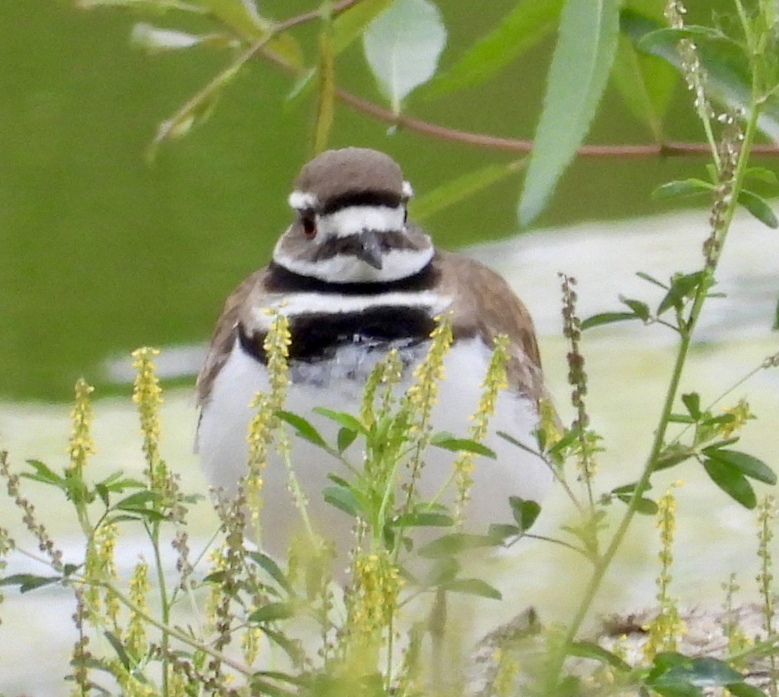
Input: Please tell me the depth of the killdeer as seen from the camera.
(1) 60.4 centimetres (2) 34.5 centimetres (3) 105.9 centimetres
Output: (1)
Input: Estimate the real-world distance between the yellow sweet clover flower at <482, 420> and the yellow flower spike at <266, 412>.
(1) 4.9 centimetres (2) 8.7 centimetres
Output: (1)
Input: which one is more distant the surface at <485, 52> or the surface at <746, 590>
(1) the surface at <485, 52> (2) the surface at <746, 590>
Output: (2)
